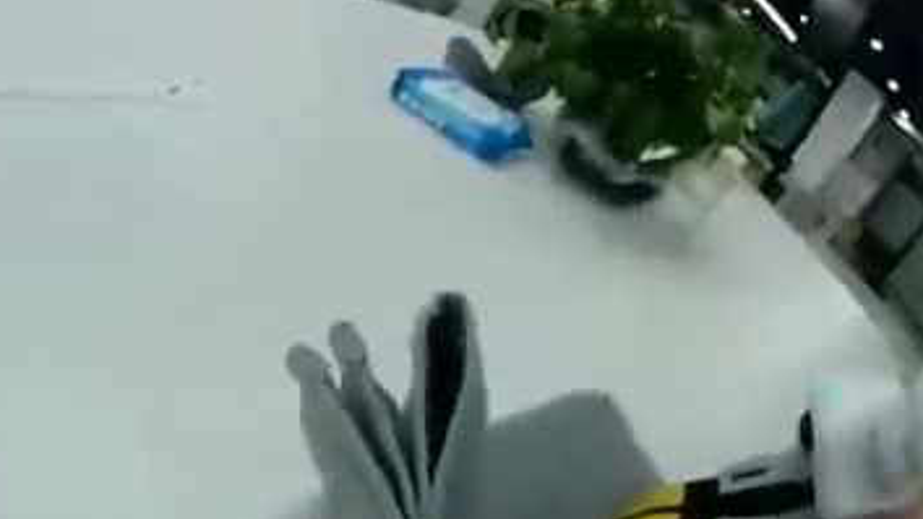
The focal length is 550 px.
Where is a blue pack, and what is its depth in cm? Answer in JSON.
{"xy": [439, 97], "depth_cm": 62.2}
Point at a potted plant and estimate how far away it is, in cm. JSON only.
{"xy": [658, 84], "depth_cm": 56.8}
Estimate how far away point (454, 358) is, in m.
0.158
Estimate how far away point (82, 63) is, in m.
0.438
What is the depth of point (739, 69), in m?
0.581
